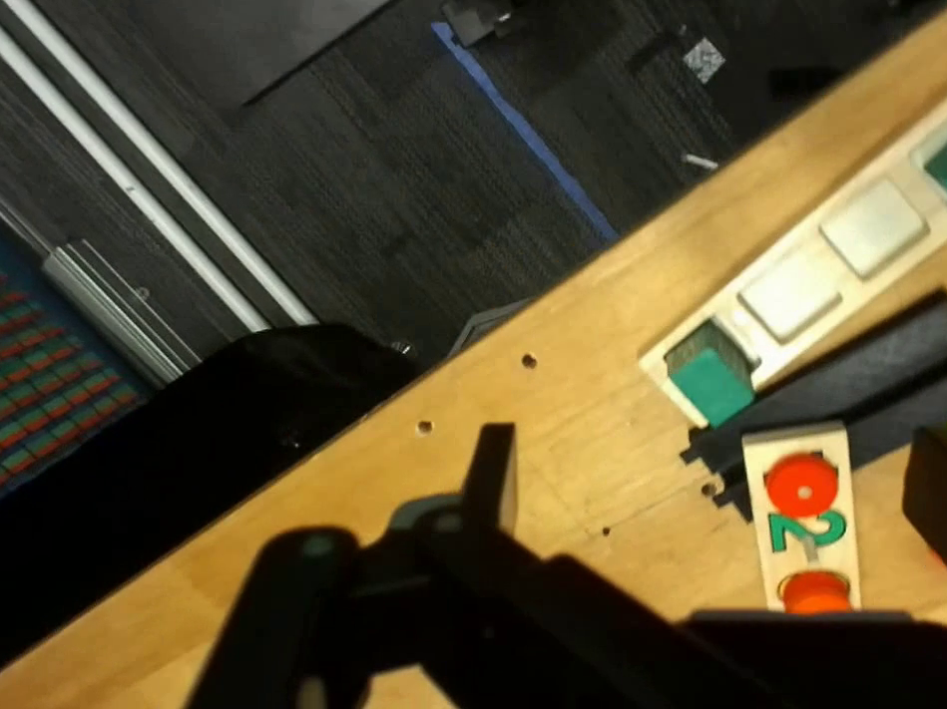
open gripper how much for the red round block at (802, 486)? 37 mm
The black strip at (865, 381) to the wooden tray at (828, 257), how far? 70 mm
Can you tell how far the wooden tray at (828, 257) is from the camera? 364 mm
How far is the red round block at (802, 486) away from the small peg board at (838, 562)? 66 mm
